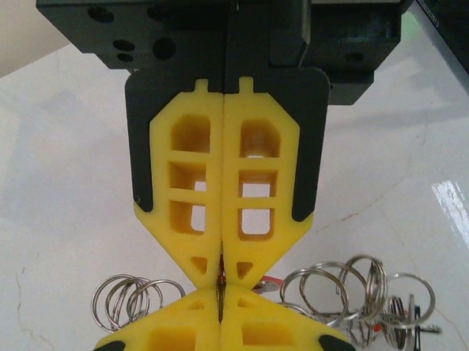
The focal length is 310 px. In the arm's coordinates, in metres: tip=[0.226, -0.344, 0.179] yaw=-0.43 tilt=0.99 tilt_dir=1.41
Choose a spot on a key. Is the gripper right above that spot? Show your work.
Key: pixel (220, 270)
Going straight down, the gripper lands at: (306, 332)
Gap right in the picture ≈ 0.001 m
Gap up in the picture ≈ 0.010 m
Picture right, in the arm's axes = (cos(yaw), sin(yaw)) = (cos(-0.43), sin(-0.43)) = (0.909, -0.417)
Picture up, in the arm's axes = (-sin(yaw), cos(yaw)) = (0.417, 0.909)
Move = gap right * picture right + gap up * picture up = 0.001 * (0.909, -0.417) + 0.010 * (0.417, 0.909) = (0.005, 0.009) m
New position = tip + move = (0.226, -0.344) + (0.005, 0.009) = (0.231, -0.335) m
Distance to move = sqrt(0.005^2 + 0.009^2) = 0.010 m
Lined up (within 0.02 m)? 0.010 < 0.02, so yes
